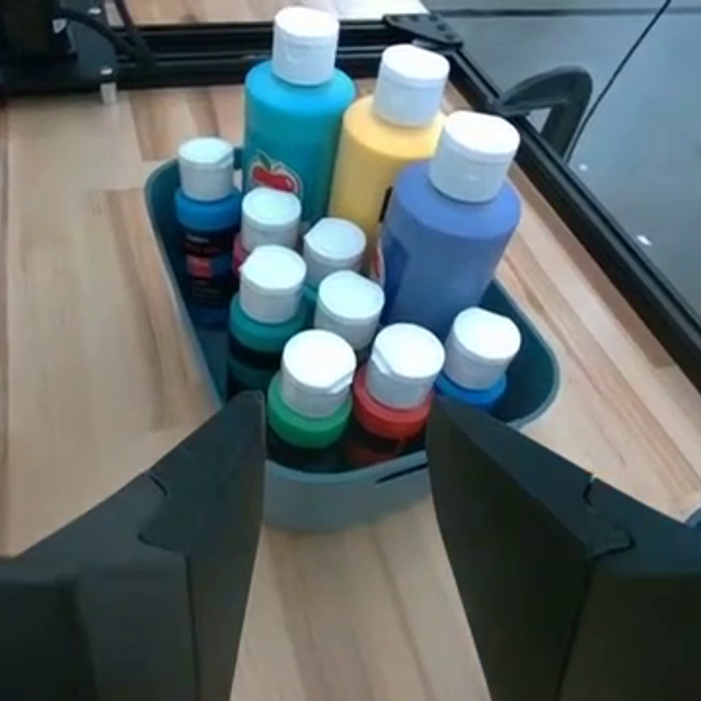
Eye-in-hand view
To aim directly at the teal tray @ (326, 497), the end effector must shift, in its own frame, down.
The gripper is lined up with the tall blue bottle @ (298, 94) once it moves 1.0 centimeters left and 6.5 centimeters up.
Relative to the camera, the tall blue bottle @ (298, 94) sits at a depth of 27.2 centimeters.
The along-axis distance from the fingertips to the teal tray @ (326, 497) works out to 11.2 centimeters.
